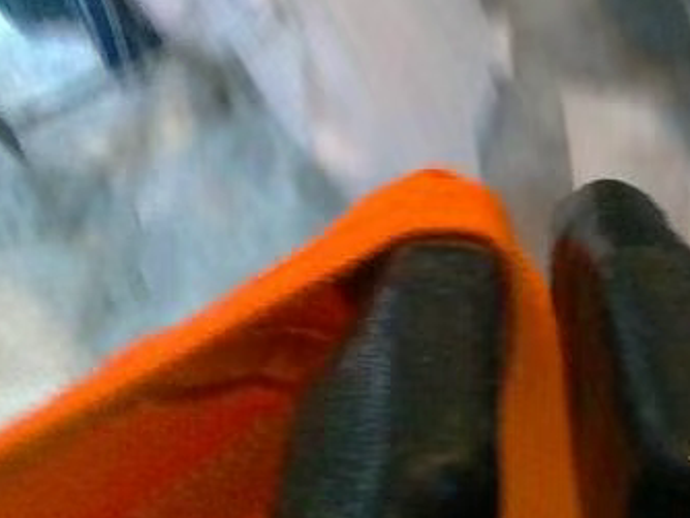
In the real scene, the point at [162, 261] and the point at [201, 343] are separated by 37.5 inches, point to point.
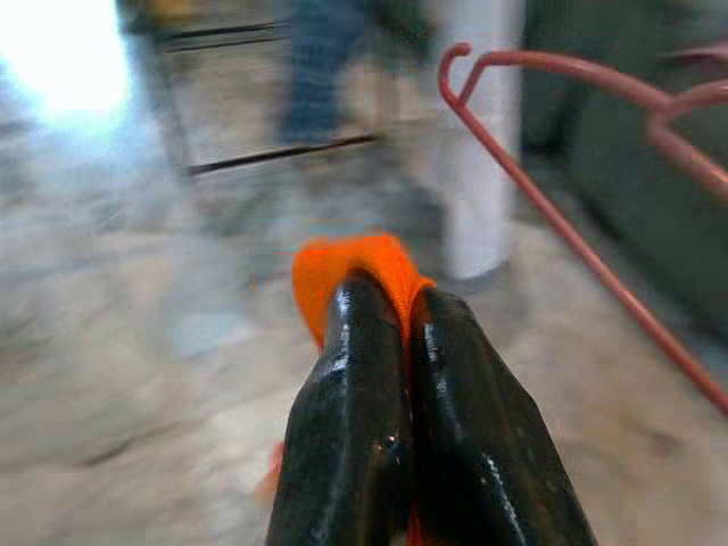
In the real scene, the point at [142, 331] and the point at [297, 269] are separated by 33.2 inches, point to point.
